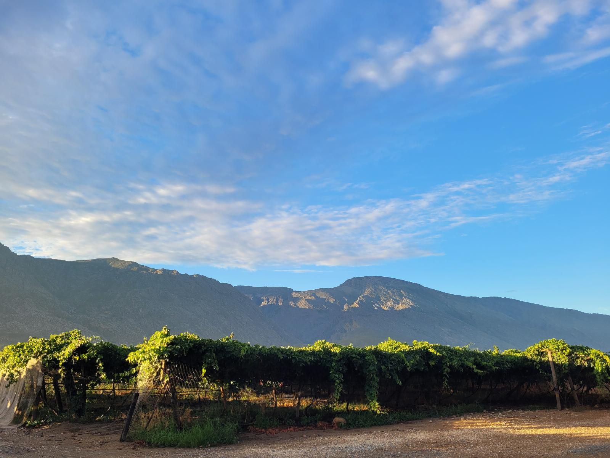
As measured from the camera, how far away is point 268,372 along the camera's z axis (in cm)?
1474

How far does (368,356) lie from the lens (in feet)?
52.1

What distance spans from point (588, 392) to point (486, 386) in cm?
561

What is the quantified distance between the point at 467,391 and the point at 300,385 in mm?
9694

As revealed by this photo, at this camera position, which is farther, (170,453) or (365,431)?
(365,431)

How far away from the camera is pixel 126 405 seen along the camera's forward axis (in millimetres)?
16125

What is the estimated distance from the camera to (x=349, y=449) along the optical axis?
10.6 metres

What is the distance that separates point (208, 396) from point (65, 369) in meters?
6.41

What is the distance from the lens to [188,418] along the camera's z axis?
12.4 m

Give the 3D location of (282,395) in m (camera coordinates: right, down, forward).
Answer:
(-0.85, 6.34, 14.66)

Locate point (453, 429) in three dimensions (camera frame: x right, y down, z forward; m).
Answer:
(5.25, 7.08, 13.55)

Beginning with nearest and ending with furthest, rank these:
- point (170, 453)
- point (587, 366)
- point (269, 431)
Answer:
point (170, 453) → point (269, 431) → point (587, 366)

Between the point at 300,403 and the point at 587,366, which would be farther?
the point at 587,366

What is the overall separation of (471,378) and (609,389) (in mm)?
7151

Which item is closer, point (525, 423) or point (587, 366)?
point (525, 423)

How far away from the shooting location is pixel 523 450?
10.2m

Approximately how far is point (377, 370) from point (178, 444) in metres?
8.40

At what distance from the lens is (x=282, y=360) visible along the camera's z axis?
14.8 m

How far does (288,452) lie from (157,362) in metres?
5.12

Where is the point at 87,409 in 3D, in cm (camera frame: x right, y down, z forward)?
(-903, 748, 1595)

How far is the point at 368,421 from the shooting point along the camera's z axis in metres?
15.0

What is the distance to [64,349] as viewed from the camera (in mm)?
14977

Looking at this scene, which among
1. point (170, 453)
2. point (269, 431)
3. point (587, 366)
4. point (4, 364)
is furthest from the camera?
point (587, 366)
